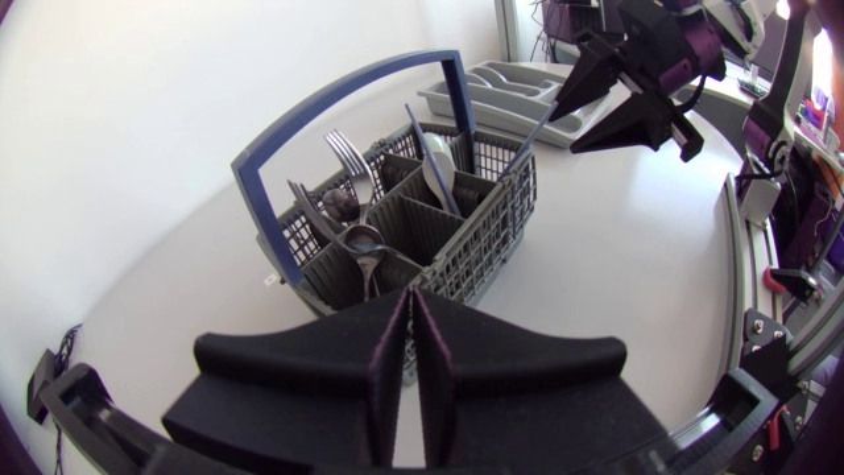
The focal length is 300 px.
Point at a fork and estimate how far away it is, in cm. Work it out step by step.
Position in the image: (356, 165)
Edge pixels: (338, 131), (370, 207)
Size in the image = √((370 - 338)² + (207 - 131)²) = 82 px
Real size ≈ 6.0 cm
Depth = focal length · real size / size in the image = 300 · 6.0 / 82 = 22.0 cm
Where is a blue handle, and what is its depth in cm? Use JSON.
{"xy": [288, 124], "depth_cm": 14.7}
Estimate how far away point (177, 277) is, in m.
0.40
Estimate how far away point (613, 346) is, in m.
0.04
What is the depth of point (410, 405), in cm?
21.4
